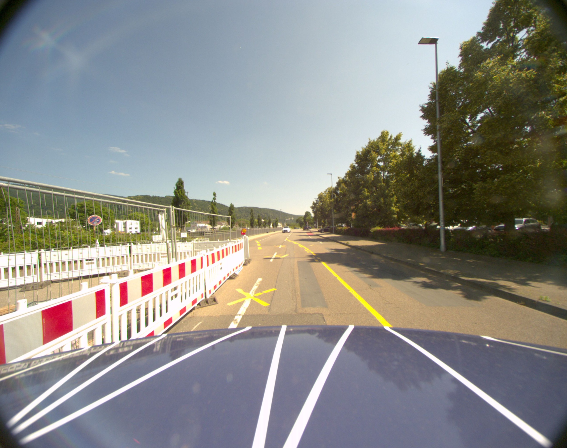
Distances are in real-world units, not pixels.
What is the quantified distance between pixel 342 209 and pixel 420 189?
846 inches

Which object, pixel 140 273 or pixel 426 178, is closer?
pixel 140 273

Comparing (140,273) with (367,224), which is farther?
(367,224)

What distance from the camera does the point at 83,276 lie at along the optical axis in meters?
6.70

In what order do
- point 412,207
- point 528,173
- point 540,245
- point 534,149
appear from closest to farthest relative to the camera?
1. point 540,245
2. point 528,173
3. point 534,149
4. point 412,207

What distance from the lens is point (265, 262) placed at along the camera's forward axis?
948 centimetres

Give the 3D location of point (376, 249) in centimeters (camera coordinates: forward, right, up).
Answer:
(1228, 567, -146)

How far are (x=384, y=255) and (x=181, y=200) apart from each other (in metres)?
16.2

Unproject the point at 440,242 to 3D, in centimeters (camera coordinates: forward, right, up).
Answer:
(989, 771, -80)

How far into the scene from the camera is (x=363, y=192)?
63.6 feet

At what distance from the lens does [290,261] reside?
9518 millimetres

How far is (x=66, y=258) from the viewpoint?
6.47 meters

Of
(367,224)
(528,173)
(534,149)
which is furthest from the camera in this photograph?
(367,224)

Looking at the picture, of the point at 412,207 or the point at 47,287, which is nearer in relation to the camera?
the point at 47,287

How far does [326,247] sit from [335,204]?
18647mm

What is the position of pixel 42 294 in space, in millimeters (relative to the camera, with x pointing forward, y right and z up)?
(5782, -7038, -1968)

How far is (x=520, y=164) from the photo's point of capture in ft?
21.0

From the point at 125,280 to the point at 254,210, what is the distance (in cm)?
3954

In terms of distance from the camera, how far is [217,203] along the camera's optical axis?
2498cm

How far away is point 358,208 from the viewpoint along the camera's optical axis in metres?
23.6

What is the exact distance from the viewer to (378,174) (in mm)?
20874

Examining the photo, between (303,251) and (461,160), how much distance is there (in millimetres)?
9060

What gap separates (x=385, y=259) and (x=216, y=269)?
25.4ft
